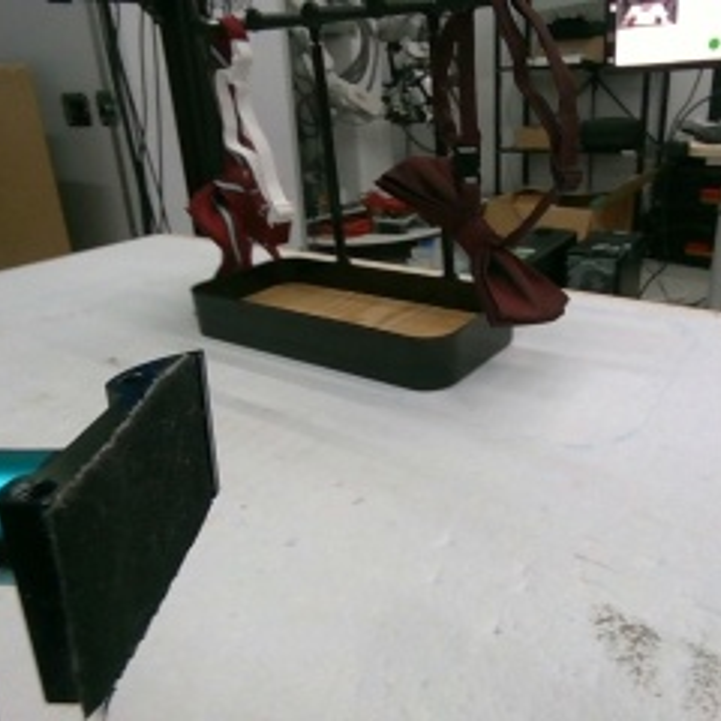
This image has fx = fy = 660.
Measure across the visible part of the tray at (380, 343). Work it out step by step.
Real size ~ 19.8 cm
Edges: (195, 298), (506, 345)
Size in the image = sqrt((506 - 195)**2 + (345 - 298)**2) = 315 px
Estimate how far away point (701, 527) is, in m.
0.229
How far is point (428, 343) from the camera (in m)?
0.328
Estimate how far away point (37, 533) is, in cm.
6.0
